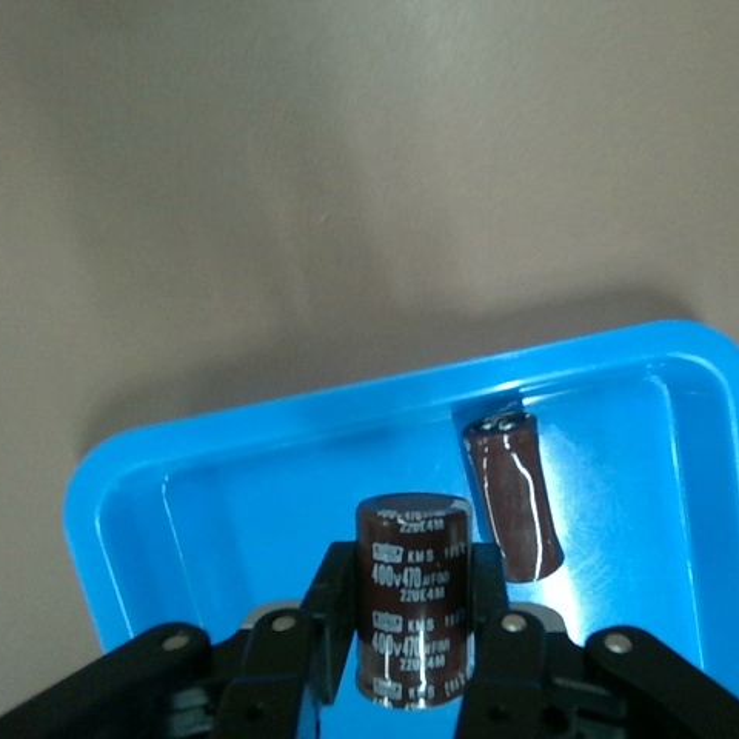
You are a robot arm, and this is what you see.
**Estimate the actual length of the electrolytic capacitor near (x=501, y=442).**
Approx. 6.5 cm

**need width of the electrolytic capacitor near (x=501, y=442)**
Approx. 2.4 cm

